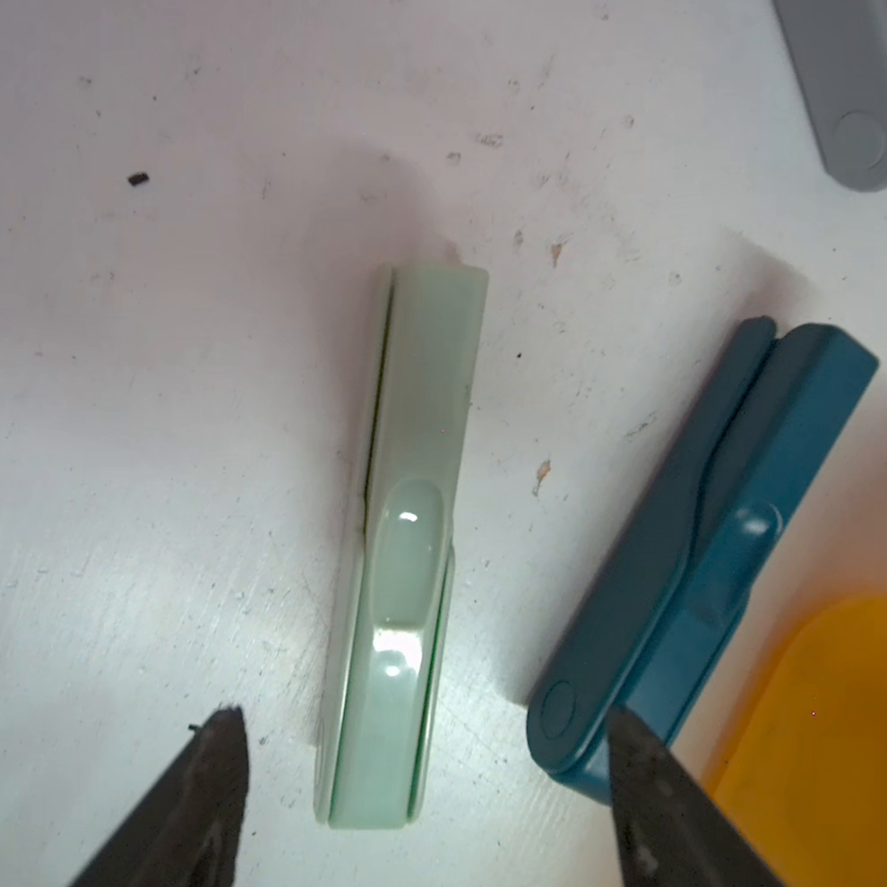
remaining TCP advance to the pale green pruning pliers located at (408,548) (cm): 5.9
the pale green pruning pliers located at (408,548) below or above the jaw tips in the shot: above
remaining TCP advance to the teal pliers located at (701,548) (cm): 6.7
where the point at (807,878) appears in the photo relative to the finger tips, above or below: below
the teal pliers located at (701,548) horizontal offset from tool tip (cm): right by 7.7
